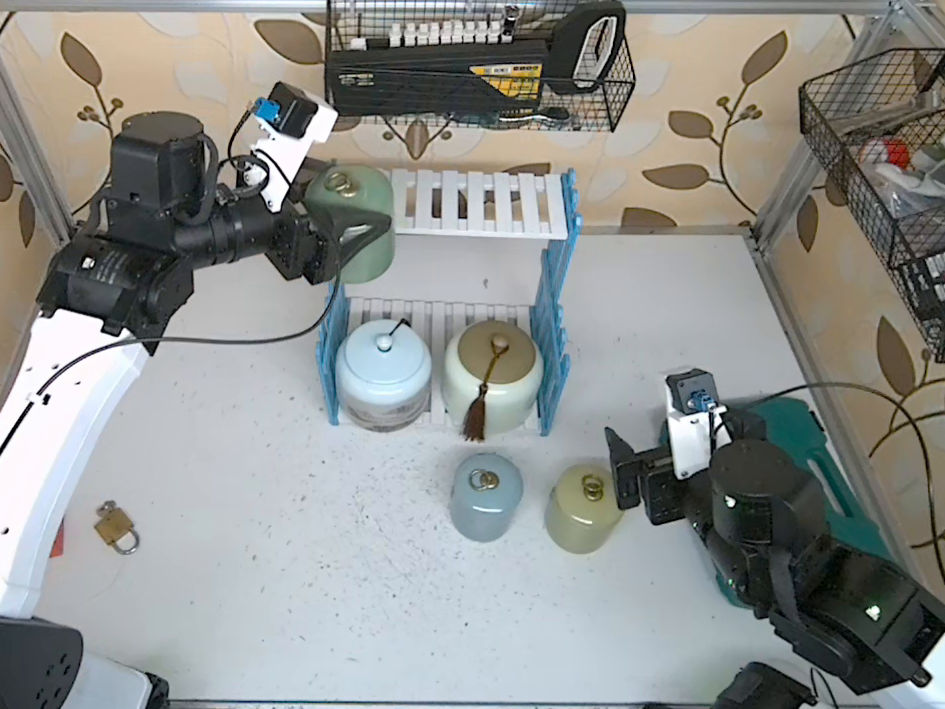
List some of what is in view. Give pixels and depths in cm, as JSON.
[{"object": "black yellow tool box", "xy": [414, 77], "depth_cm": 84.3}]
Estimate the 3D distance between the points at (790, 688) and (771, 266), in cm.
77.3
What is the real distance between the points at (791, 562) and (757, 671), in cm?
25.4
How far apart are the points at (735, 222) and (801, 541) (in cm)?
86.8
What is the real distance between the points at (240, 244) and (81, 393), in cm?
17.7
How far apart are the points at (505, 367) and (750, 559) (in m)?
0.41
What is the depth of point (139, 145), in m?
0.49
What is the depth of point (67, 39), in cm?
99.8
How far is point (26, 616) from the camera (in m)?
0.43
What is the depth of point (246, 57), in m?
1.02
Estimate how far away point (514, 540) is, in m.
0.90
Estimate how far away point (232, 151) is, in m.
0.56
